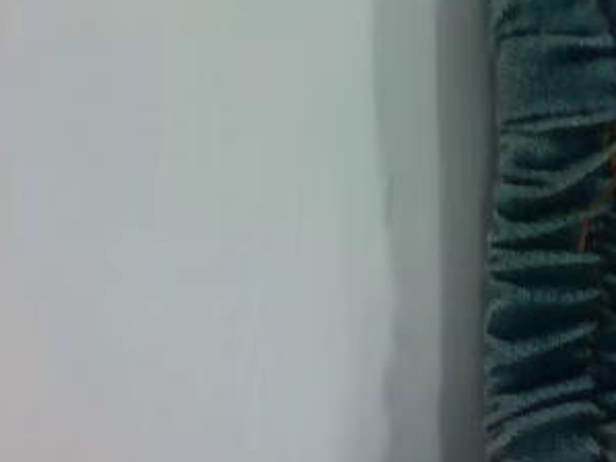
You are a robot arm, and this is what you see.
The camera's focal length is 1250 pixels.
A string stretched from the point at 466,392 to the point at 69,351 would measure six centimetres.
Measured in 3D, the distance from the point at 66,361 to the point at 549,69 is eight centimetres.
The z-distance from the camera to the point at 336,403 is eighteen centimetres.
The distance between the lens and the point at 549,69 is nineteen centimetres.
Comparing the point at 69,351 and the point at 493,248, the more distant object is the point at 493,248.
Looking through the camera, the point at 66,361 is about seventeen centimetres away.
